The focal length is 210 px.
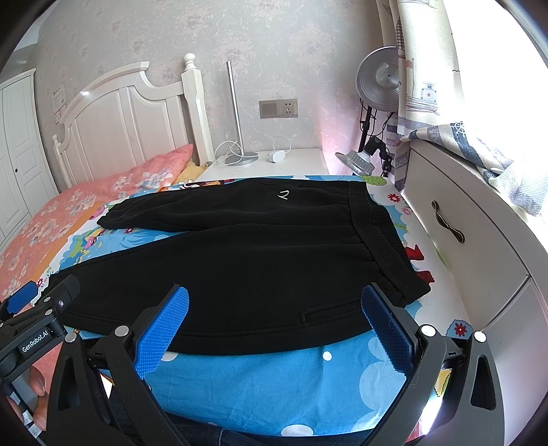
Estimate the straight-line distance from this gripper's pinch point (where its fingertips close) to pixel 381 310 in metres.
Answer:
0.065

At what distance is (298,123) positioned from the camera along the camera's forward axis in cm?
88.0

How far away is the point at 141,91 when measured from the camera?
752 millimetres

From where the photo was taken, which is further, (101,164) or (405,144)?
(101,164)

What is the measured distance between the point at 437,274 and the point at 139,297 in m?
0.520

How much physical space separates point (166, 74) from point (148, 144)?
1.295 feet

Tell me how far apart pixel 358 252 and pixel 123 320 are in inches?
15.73

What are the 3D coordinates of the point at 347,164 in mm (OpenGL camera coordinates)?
(237, 210, -656)

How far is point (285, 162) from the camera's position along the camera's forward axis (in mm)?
808

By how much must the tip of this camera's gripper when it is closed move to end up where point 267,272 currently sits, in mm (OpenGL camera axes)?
(-14, -30, -179)

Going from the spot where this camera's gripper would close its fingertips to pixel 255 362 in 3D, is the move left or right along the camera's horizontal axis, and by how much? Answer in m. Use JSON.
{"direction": "left", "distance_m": 0.026}

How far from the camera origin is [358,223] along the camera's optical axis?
0.366 m

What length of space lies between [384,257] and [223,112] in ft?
3.034

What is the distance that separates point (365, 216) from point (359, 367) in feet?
0.878

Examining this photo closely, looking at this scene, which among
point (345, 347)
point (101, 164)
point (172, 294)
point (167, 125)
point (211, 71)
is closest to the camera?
point (172, 294)

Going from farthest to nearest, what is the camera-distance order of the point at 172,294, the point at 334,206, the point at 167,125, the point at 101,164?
the point at 101,164
the point at 167,125
the point at 334,206
the point at 172,294

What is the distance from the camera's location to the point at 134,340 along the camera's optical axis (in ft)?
0.200

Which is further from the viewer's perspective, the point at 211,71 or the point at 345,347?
the point at 211,71

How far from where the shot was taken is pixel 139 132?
2.947ft

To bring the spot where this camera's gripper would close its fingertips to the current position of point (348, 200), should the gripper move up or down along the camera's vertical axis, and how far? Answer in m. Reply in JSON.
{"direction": "up", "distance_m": 0.093}

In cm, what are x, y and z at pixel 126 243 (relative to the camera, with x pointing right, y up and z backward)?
(-37.6, -4.0, -43.6)

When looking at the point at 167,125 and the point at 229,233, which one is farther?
the point at 167,125

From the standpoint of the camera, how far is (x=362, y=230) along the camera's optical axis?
0.351 metres

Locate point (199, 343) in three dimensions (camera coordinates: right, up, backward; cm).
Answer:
(-10.0, -15.1, -23.4)

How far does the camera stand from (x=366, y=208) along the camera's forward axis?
388mm

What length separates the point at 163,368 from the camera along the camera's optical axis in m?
0.207

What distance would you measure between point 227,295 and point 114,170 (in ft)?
4.396
